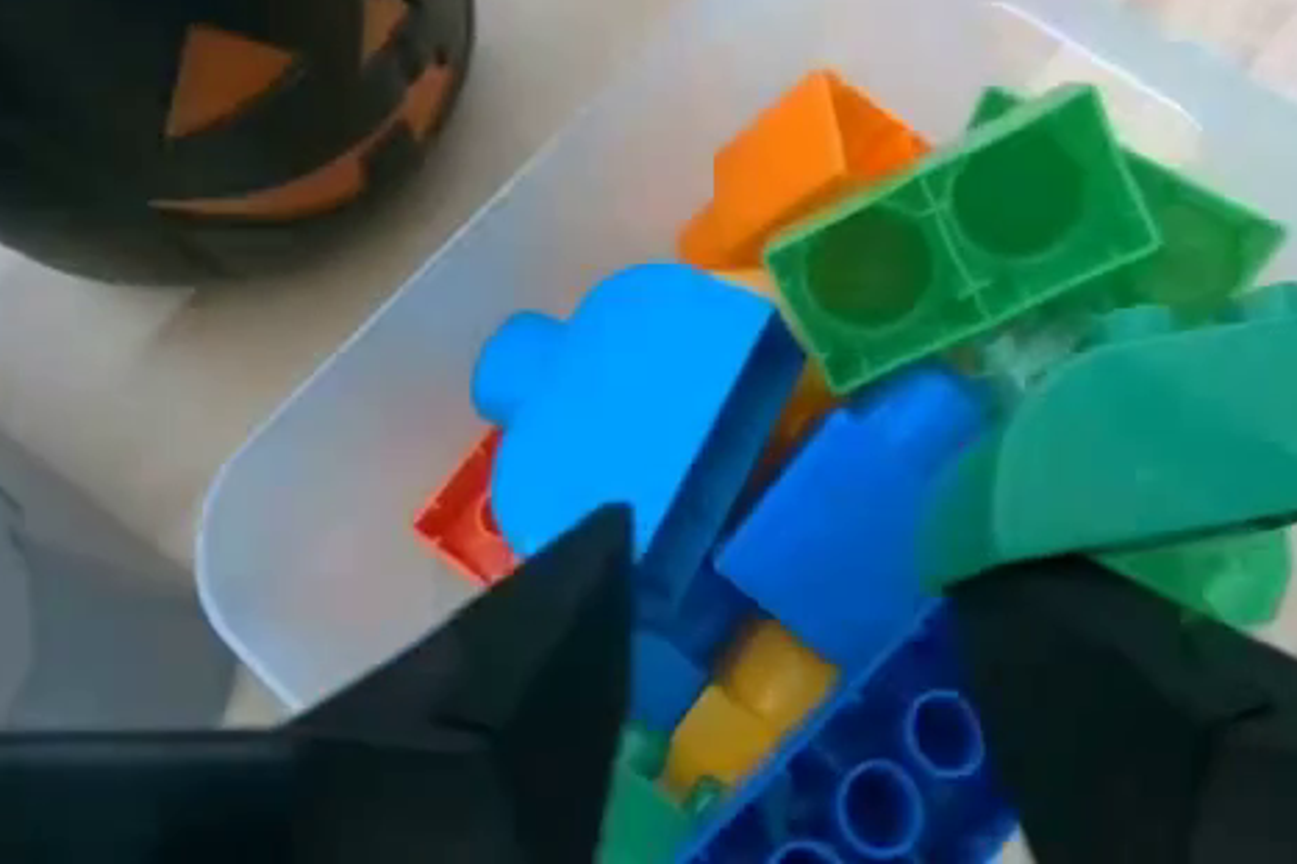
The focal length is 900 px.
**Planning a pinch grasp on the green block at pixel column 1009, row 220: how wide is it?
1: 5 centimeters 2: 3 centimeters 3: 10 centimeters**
2

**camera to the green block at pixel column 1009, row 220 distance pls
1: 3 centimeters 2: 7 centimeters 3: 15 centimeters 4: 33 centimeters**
3

